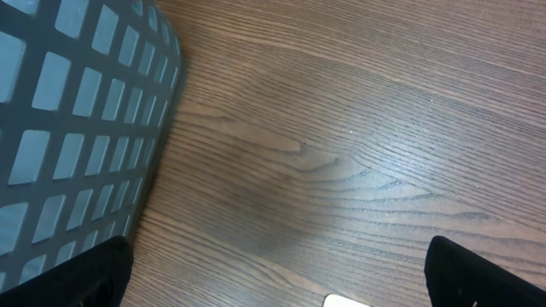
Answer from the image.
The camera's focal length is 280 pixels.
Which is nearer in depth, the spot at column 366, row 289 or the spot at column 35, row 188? The spot at column 35, row 188.
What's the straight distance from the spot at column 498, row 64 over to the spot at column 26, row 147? ~362 millimeters.
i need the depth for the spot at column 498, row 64 ~260 millimeters.
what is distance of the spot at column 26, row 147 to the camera ~125 millimeters.
